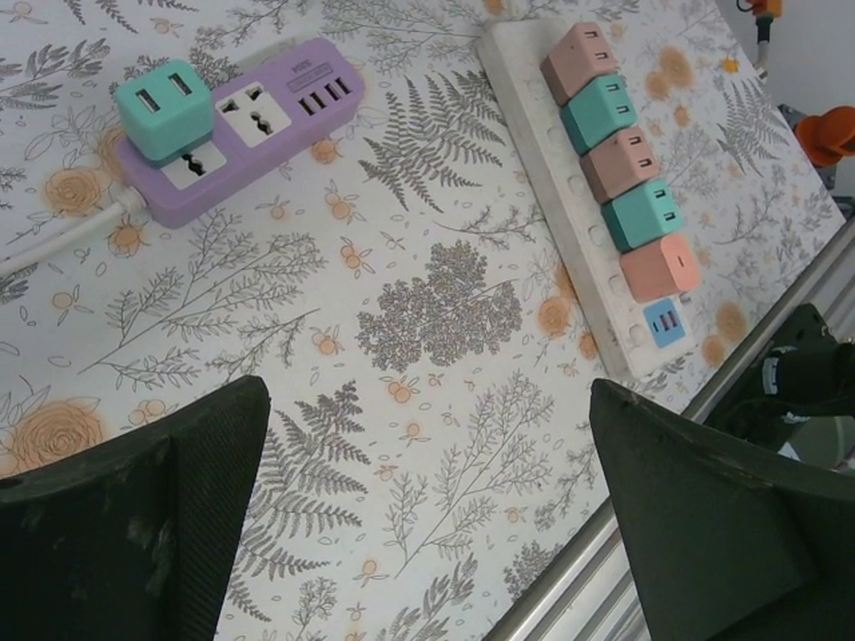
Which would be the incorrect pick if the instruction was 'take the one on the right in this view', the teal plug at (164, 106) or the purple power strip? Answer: the teal plug
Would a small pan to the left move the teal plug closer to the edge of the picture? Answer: no
